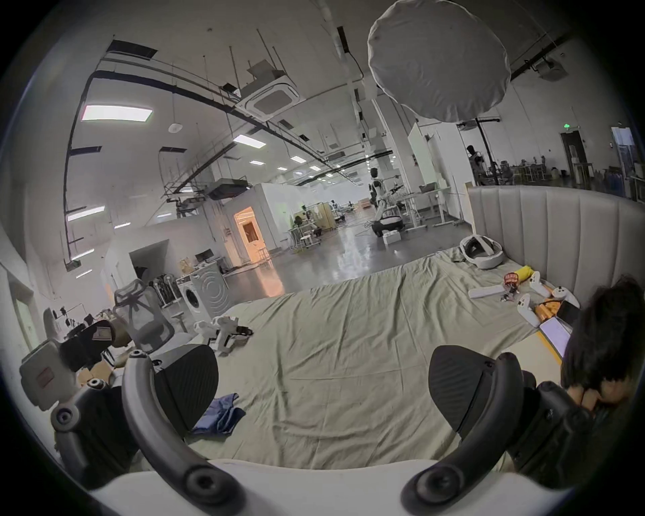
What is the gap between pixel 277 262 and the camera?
6025 mm

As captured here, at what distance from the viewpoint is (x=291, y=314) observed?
102.2cm

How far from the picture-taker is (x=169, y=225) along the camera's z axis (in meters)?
5.81

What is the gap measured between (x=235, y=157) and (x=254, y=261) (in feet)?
14.88

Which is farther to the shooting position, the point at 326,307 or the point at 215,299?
the point at 215,299

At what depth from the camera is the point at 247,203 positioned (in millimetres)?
7427

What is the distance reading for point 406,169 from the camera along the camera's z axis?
5.13m

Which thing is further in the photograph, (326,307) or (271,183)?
(271,183)

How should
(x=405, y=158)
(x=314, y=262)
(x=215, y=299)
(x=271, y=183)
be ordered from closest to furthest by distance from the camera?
(x=215, y=299) → (x=314, y=262) → (x=405, y=158) → (x=271, y=183)

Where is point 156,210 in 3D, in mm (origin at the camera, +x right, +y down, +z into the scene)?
(-6410, -1852, 5383)

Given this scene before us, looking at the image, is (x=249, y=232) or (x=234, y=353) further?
(x=249, y=232)

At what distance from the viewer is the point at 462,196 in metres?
2.60

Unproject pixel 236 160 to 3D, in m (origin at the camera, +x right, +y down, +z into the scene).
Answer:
(-3.674, -4.176, 6.928)

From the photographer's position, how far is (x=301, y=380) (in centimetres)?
53.2

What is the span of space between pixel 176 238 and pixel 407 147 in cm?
877.4

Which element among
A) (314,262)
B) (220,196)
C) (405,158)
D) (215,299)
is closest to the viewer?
(215,299)

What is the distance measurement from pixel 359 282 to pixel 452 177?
312.4cm

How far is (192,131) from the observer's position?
4348 mm

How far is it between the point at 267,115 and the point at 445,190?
400.6cm

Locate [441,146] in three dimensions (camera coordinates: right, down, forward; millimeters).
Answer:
(2164, -2036, 2651)

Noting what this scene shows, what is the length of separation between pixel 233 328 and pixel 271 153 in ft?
26.29

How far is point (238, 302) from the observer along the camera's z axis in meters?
3.38

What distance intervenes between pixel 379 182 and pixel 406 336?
393.7cm
